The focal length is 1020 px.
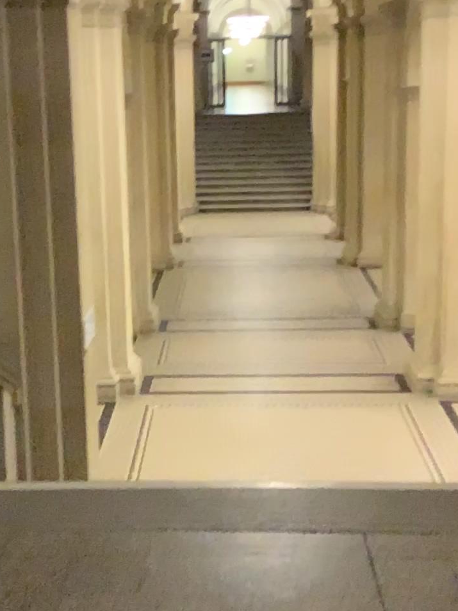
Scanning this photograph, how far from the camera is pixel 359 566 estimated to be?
2.72m

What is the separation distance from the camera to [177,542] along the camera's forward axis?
2839mm

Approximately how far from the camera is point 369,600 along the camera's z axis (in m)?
2.54

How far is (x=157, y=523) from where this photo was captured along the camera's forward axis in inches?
116

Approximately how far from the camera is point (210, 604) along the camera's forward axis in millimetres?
2515
